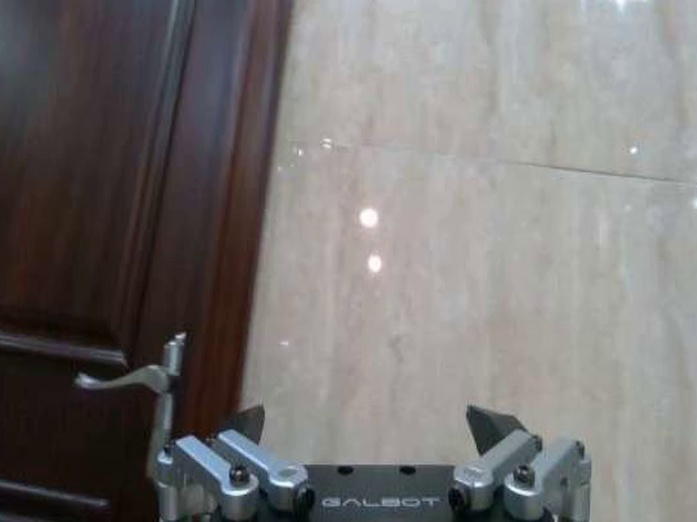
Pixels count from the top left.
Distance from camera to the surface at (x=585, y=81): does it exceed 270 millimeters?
Yes.
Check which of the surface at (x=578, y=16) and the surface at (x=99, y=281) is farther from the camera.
The surface at (x=99, y=281).
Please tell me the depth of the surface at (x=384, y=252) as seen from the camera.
453 millimeters.
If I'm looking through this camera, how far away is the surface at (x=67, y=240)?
591 millimeters.
